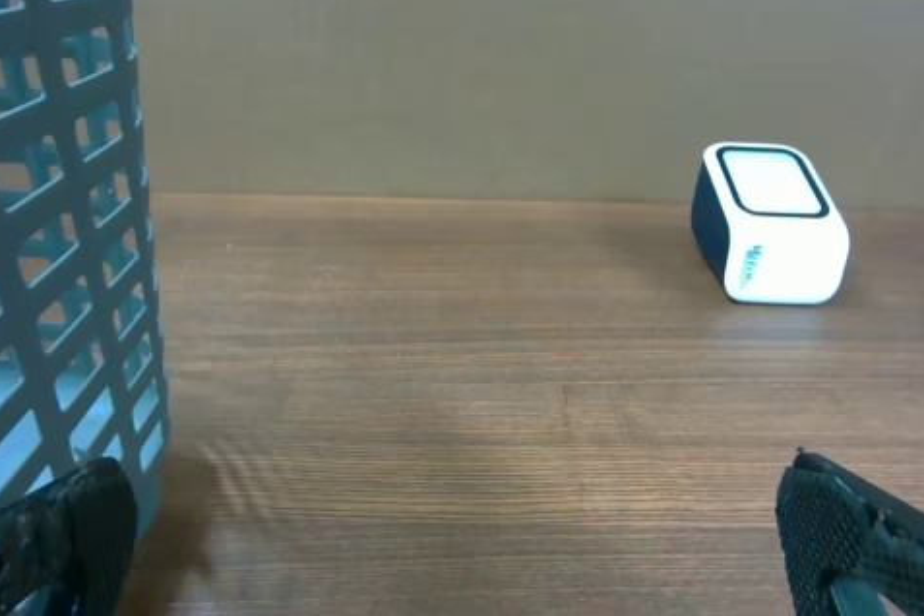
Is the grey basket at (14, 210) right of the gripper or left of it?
Left.
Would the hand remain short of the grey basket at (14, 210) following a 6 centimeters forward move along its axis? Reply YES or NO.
YES.
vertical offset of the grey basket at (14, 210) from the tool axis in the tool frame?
1.6 centimeters up.
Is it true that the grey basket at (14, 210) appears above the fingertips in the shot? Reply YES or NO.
YES.
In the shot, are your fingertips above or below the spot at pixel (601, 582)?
Above.
